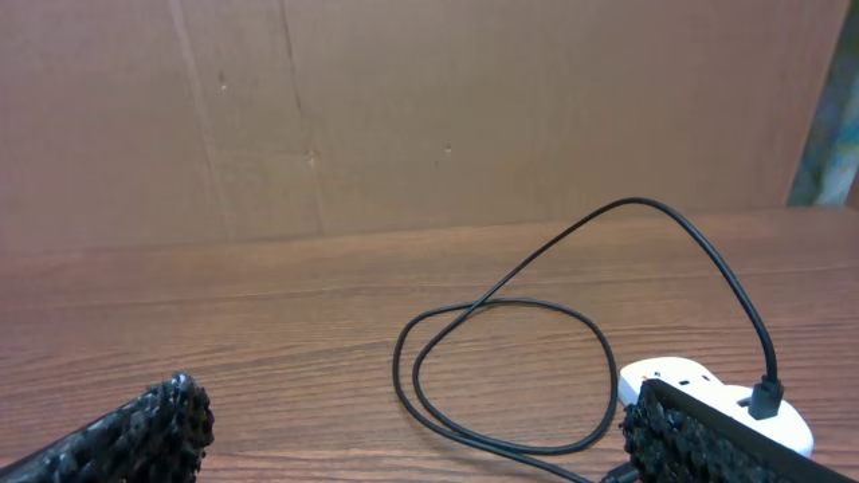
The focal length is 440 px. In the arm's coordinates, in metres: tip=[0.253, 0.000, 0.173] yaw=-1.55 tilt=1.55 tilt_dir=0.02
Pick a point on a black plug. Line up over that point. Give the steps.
Black plug: at (768, 393)
Spot straight below the gripper: below the image
Gap right in the image ~ 0.175 m
Gap up in the image ~ 0.102 m
Image right, in the arm's axes = (cos(yaw), sin(yaw)) = (cos(-1.55), sin(-1.55)) = (0.021, -1.000)
Image up, in the arm's axes = (-sin(yaw), cos(yaw)) = (1.000, 0.021)
Move = gap right * image right + gap up * image up = 0.175 * (0.021, -1.000) + 0.102 * (1.000, 0.021) = (0.106, -0.173) m
New position = tip + move = (0.253, 0.000) + (0.106, -0.173) = (0.359, -0.173) m
Distance to move = sqrt(0.106**2 + (-0.173)**2) = 0.203 m
Lined up already (within 0.02 m)? 0.203 >= 0.02, so no
